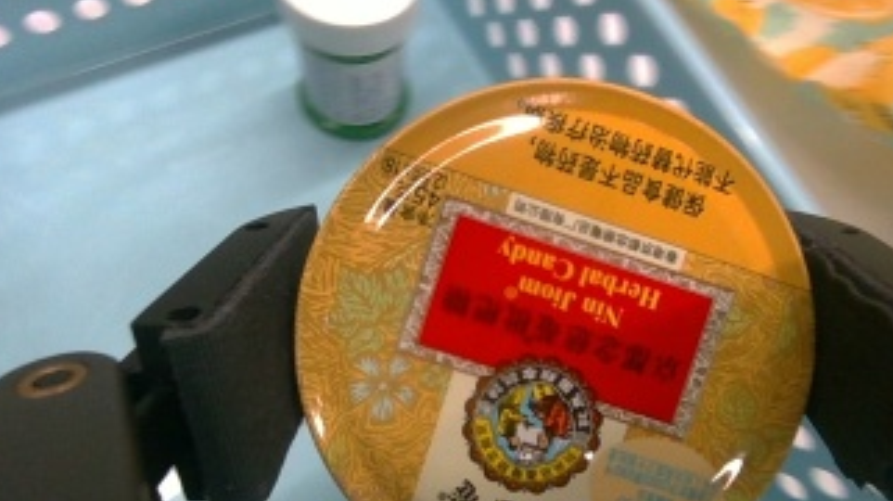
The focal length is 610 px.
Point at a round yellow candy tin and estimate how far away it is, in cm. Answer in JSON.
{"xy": [554, 352], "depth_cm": 7.5}
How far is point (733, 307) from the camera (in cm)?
7.7
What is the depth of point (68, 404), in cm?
6.0
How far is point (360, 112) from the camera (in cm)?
20.6
